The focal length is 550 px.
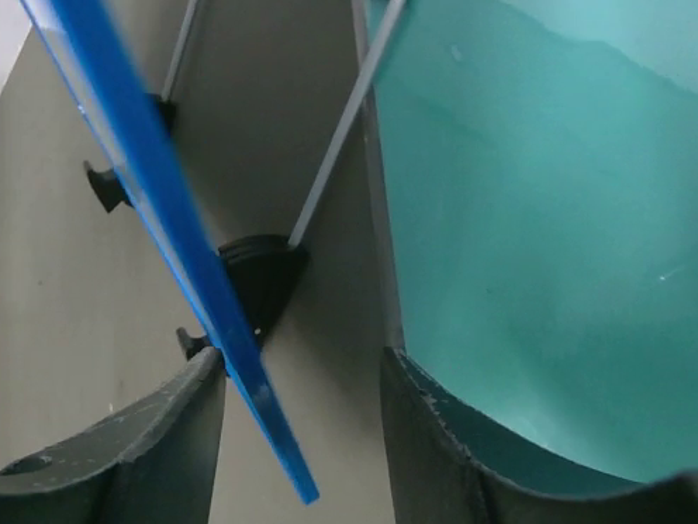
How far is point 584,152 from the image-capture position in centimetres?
14.3

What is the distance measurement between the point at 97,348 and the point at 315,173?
0.26 m

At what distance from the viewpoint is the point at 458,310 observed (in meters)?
0.17

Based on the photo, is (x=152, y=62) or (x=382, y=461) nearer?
(x=382, y=461)

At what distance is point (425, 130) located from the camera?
0.18 m

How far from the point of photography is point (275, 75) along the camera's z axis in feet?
0.80

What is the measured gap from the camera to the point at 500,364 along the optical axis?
0.16m

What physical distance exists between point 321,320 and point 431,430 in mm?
126

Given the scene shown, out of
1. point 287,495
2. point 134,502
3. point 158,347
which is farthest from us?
point 158,347

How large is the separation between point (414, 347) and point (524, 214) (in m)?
0.06

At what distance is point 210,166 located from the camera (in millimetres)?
282

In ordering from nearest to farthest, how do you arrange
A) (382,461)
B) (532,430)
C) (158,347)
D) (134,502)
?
(134,502), (532,430), (382,461), (158,347)

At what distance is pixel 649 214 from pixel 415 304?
7.3cm

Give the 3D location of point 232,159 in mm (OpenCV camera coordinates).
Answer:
(-56, -49, 267)

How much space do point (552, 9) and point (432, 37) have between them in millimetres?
40

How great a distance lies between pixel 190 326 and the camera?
0.954 ft

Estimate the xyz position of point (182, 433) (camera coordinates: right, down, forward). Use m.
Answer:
(-0.031, 0.031, 0.098)

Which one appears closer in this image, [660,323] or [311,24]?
[660,323]

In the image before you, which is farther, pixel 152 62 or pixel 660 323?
pixel 152 62

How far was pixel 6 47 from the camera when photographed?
614 mm

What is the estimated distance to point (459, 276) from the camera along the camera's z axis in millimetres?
169

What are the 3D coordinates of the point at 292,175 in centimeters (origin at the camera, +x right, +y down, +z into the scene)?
(-2.4, -3.6, 23.2)

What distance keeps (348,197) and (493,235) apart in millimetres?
64
